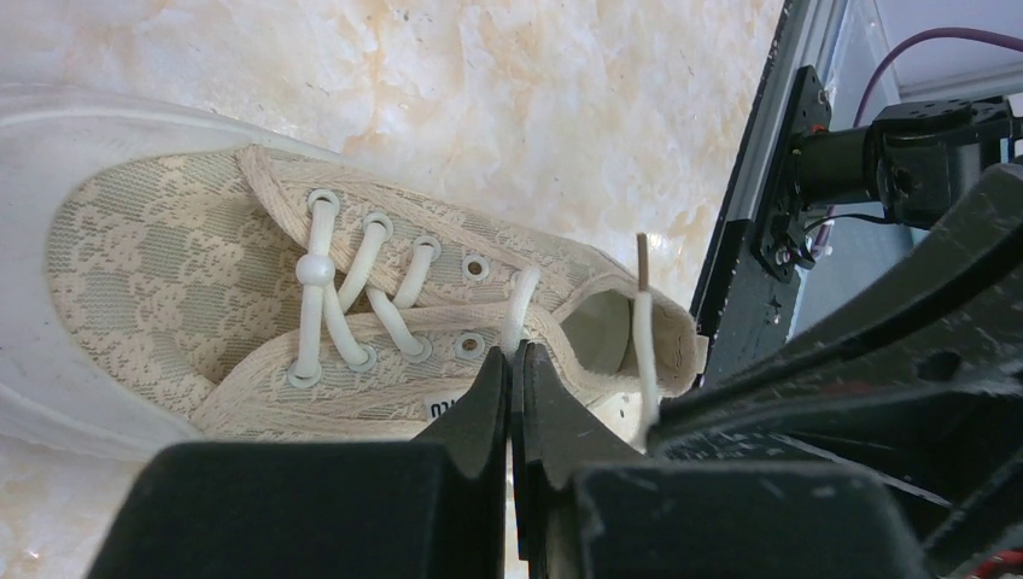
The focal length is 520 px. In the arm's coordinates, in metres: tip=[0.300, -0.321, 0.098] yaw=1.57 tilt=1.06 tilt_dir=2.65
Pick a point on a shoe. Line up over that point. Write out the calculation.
Shoe: at (204, 240)
Where the gripper would land: (387, 338)
Gap right in the image ≈ -0.072 m
Gap up in the image ≈ 0.032 m
Image right, in the arm's axes = (cos(yaw), sin(yaw)) = (cos(1.57), sin(1.57)) = (0.001, 1.000)
Image up, in the arm's axes = (-sin(yaw), cos(yaw)) = (-1.000, 0.001)
Move = gap right * image right + gap up * image up = -0.072 * (0.001, 1.000) + 0.032 * (-1.000, 0.001) = (-0.032, -0.072) m
New position = tip + move = (0.300, -0.321) + (-0.032, -0.072) = (0.268, -0.393) m
Length of the move = sqrt((-0.032)^2 + (-0.072)^2) = 0.079 m
Lined up before moving (within 0.02 m)? 0.079 >= 0.02, so no
